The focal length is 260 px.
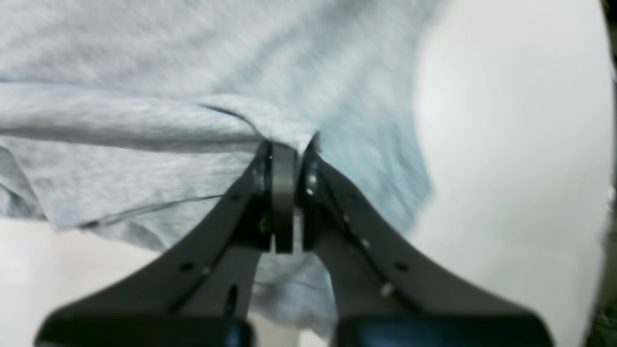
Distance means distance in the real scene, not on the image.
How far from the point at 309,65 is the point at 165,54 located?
80 mm

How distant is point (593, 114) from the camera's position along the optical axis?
223mm

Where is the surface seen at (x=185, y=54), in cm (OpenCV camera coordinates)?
(-6.6, -6.5, 14.3)

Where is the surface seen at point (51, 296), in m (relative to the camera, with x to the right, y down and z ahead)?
(-0.139, 0.066, 0.141)

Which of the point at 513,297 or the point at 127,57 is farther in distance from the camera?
the point at 513,297

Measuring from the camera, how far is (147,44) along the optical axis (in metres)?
0.139

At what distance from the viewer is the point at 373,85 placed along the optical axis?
16.9 centimetres

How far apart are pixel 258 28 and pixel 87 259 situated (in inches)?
6.27

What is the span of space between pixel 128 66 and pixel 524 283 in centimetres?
31.7

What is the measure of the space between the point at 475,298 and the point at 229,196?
0.069m

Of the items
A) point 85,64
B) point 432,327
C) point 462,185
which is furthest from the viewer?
point 462,185

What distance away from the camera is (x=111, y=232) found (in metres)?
0.139

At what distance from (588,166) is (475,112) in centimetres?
12.7

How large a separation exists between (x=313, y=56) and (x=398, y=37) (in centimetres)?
6.2

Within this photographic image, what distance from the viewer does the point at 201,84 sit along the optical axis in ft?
0.474

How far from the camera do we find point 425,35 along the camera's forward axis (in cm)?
18.4

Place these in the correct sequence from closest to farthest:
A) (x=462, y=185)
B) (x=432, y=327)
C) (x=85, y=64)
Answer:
(x=432, y=327) → (x=85, y=64) → (x=462, y=185)

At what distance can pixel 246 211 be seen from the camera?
80 millimetres

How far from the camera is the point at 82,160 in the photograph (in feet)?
0.437

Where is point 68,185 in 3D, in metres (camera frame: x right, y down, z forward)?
(-0.120, 0.006, 0.131)

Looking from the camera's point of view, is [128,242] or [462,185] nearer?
[128,242]

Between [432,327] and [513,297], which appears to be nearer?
[432,327]

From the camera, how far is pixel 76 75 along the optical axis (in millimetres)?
133
